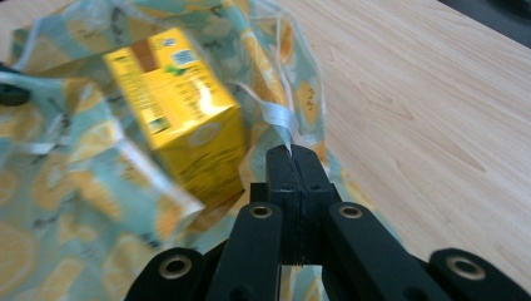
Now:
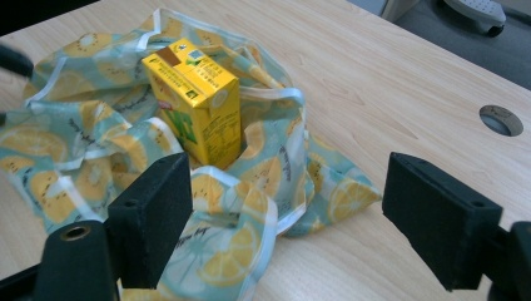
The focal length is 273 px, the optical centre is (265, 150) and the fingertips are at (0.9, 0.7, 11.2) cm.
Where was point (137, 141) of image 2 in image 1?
[99, 183]
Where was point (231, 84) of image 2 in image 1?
[225, 114]
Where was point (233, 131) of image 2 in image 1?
[232, 167]
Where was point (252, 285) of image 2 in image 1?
out of view
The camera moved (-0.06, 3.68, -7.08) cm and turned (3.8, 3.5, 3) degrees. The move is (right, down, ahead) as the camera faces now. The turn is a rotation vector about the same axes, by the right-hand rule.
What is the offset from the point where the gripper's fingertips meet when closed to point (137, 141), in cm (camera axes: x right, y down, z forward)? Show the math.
Same point in image 1: (99, 183)
Lens distortion: small
Corrected for the turn = (99, 183) rotated by (-3.8, -3.5, -3) degrees = (76, 213)
Parallax in y = 213 - 141 = 72 px
Pixels from centre = 213 - 150 = 63 px
Depth = (focal length * move down - pixels from centre * move ahead) / parallax = (273 * 3.68 - 63 * (-7.08)) / 72 = (1004.64 - (-446.04)) / 72 = 1450.68 / 72 = 20.1 cm
Right of the camera = (x - centre x) * depth / focal length = (137 - 265) * 20.1 / 273 = -9.4 cm
Down from the camera = (y - centre y) * depth / focal length = (141 - 150) * 20.1 / 273 = -0.7 cm
From the fingertips = (right, down, depth) - fingertips = (-9.4, -0.7, 20.1) - (0.9, 0.7, 11.2) = (-10.3, -1.4, 8.9) cm
Between the fingers? no
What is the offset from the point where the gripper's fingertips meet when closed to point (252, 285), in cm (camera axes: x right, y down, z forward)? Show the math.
Same point in image 1: out of view, so can't triangulate
Estimated depth: about 13.1 cm
Right of the camera = (x - centre x) * depth / focal length = (252 - 265) * 13.1 / 273 = -0.6 cm
Down from the camera = (y - centre y) * depth / focal length = (285 - 150) * 13.1 / 273 = 6.5 cm
From the fingertips = (right, down, depth) - fingertips = (-0.6, 6.5, 13.1) - (0.9, 0.7, 11.2) = (-1.5, 5.8, 1.9) cm
Between the fingers? no
